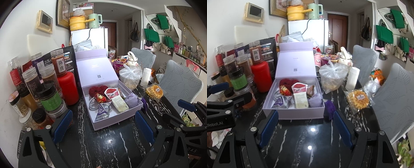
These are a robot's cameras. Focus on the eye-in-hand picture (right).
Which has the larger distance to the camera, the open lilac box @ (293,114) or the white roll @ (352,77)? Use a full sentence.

Of the pair the open lilac box @ (293,114) and the white roll @ (352,77), the one farther out is the white roll.

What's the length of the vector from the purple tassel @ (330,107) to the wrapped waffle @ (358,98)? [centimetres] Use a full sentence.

The distance of the purple tassel @ (330,107) from the wrapped waffle @ (358,98) is about 13.3 cm.

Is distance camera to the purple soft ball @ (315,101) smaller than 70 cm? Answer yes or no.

Yes

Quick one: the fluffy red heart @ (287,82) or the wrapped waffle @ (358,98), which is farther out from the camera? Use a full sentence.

Of the pair the wrapped waffle @ (358,98) and the fluffy red heart @ (287,82), the one farther out is the fluffy red heart.

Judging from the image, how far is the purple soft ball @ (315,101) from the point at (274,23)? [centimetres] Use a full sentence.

The distance of the purple soft ball @ (315,101) from the point at (274,23) is about 93.5 cm.

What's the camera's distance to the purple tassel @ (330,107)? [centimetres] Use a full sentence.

The range from the camera to the purple tassel @ (330,107) is 30.7 cm.

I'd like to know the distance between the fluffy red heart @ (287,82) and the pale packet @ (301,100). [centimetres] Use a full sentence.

Going straight from the fluffy red heart @ (287,82) to the pale packet @ (301,100) covers 13.6 cm.

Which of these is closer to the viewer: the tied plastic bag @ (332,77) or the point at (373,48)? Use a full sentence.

For the tied plastic bag @ (332,77) versus the point at (373,48), closer to the camera is the tied plastic bag @ (332,77).

